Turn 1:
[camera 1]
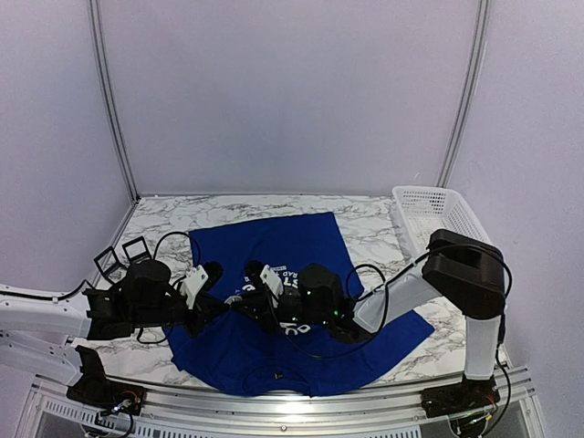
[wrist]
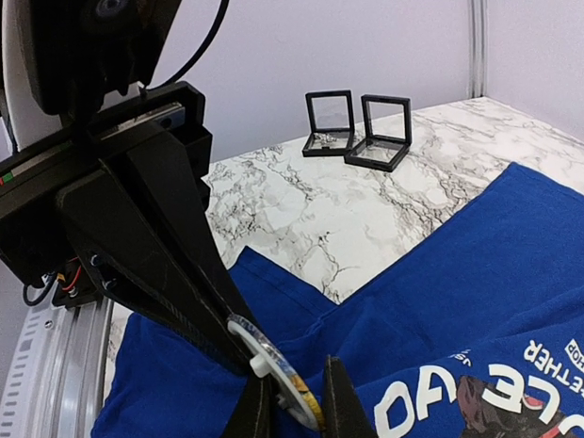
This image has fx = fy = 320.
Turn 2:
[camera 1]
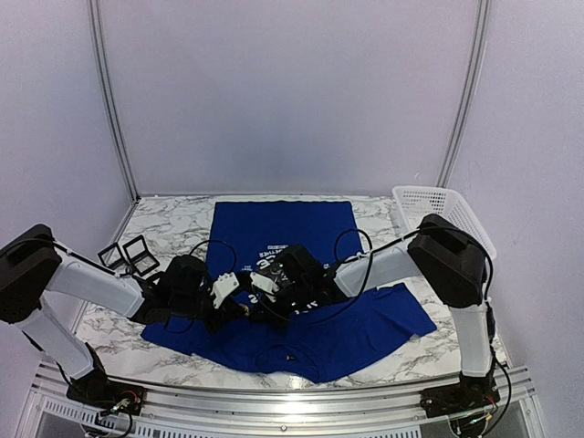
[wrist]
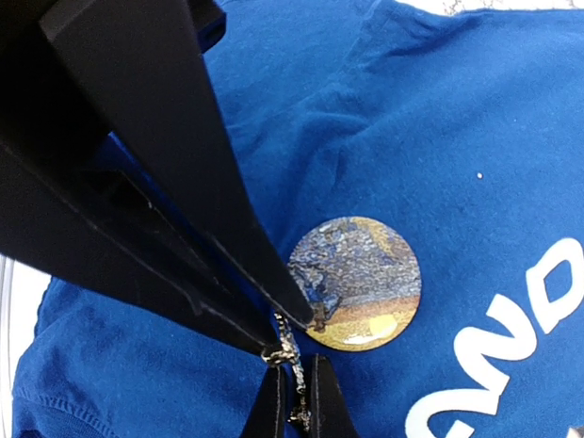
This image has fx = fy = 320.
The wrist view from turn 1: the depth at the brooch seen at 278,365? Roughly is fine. around 0.08 m
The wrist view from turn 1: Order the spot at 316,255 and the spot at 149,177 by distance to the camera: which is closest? the spot at 149,177
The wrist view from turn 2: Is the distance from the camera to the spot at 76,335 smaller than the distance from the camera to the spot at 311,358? nope
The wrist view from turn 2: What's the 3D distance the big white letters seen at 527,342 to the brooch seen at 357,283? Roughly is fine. around 0.06 m
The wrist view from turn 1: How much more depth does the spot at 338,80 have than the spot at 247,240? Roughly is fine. around 0.22 m
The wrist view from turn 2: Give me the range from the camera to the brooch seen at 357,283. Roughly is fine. around 0.09 m
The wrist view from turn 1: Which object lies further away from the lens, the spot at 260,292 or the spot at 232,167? the spot at 232,167
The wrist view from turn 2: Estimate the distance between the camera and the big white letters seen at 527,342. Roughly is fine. around 0.08 m
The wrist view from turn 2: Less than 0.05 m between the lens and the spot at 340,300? nope
